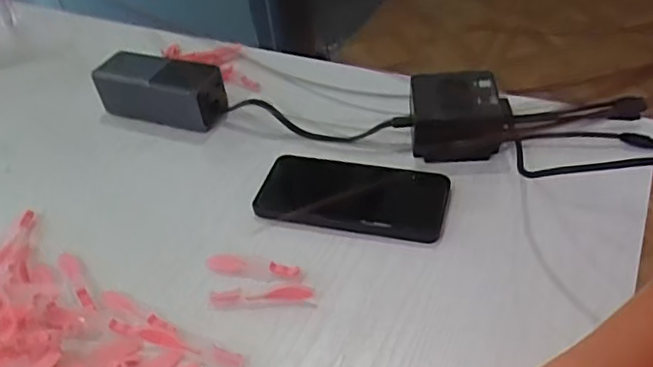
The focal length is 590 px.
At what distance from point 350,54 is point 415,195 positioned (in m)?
1.860

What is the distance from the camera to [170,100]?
1.898ft

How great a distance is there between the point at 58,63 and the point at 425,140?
465 mm

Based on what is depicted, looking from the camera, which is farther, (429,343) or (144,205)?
(144,205)

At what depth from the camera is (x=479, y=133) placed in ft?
1.748

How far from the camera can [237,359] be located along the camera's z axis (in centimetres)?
39.2

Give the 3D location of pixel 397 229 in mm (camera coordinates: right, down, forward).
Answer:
(56, 37, 461)

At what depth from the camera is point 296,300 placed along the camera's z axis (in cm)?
42.2

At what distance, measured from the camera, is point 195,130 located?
596 mm

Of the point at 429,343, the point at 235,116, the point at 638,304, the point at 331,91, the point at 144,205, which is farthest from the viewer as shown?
the point at 331,91

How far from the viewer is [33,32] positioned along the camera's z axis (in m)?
0.764

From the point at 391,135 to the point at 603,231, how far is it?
0.646ft

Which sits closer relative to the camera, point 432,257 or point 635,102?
point 432,257

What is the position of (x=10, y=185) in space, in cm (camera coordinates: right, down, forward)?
(-29.6, 0.2, 56.1)

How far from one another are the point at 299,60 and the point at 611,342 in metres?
0.493

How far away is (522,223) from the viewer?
464 millimetres

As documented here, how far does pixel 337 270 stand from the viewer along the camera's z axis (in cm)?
44.8

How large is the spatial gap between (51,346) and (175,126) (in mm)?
268

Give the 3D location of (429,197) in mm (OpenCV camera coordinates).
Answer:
(88, 12, 496)

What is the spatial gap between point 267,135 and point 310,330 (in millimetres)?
228

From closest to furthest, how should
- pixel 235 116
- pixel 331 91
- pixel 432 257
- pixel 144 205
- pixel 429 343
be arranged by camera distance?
pixel 429 343, pixel 432 257, pixel 144 205, pixel 235 116, pixel 331 91

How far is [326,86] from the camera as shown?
28.72 inches

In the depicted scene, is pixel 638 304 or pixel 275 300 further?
pixel 275 300
